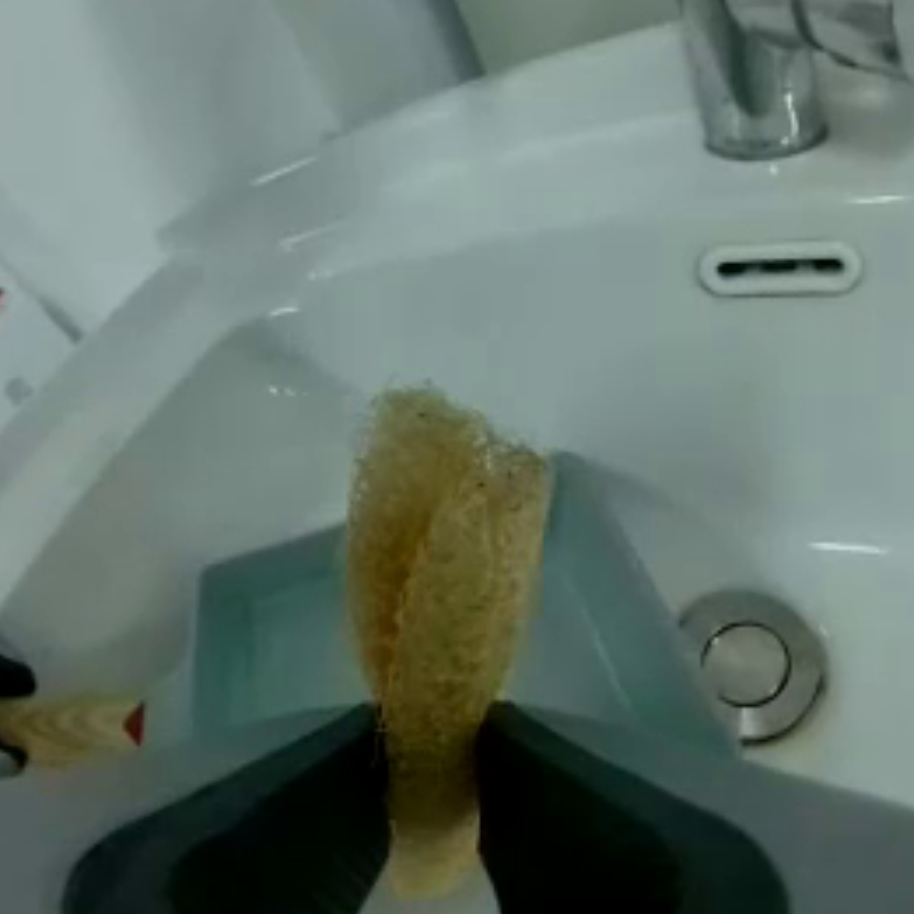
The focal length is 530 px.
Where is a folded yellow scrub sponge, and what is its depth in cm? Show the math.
Pixel: (449, 576)
Edge pixels: (355, 640), (520, 640)
Size in the image = 520 − 355 = 165 px
Physical size ≈ 3.5 cm
Distance from the camera = focal length × physical size ÷ size in the image = 530 × 3.5 ÷ 165 = 11.2 cm
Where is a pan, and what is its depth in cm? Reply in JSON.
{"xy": [330, 628], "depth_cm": 25.8}
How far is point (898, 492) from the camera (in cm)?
17.1
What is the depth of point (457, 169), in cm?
28.1
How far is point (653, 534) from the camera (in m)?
0.23
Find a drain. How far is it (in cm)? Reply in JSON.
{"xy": [747, 663], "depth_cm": 18.9}
